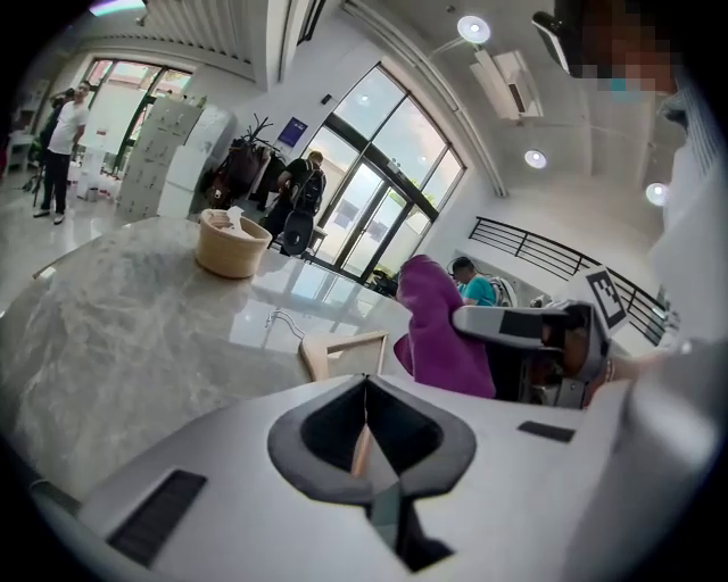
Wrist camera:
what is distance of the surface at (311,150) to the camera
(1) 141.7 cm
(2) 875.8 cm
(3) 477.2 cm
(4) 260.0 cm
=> 4
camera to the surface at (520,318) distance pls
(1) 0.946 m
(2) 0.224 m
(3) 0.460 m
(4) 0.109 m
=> 4
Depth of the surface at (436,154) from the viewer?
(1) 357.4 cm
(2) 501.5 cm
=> 1
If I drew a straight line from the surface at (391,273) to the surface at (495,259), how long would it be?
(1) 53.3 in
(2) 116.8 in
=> 2
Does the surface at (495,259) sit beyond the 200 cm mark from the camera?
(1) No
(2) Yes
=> 2
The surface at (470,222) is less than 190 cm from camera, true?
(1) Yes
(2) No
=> 2
